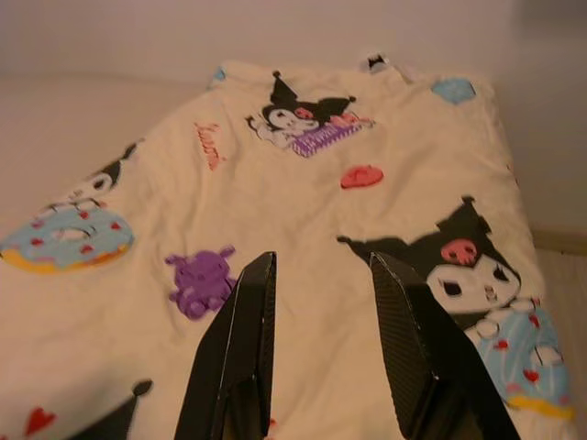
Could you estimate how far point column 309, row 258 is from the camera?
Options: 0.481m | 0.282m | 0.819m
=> 0.481m
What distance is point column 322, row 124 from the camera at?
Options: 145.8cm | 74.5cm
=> 74.5cm
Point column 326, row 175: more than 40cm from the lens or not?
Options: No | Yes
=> Yes
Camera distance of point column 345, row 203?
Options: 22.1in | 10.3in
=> 22.1in
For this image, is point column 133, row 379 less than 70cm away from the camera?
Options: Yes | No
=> Yes
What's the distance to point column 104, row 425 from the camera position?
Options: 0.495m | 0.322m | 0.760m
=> 0.322m
